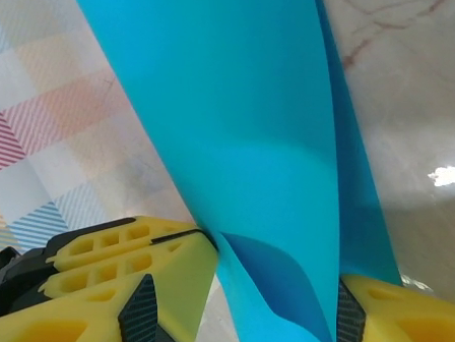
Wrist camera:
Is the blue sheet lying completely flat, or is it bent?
Bent and curled over
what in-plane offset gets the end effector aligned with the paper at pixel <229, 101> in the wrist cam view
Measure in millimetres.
left by 3 millimetres, then up by 36 millimetres
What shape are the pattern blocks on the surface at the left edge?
Squares or rectangles
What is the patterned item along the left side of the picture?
It looks like a piece of checked cloth with pale multicoloured squares.
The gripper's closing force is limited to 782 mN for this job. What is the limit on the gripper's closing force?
The closing force is limited to 782 mN.
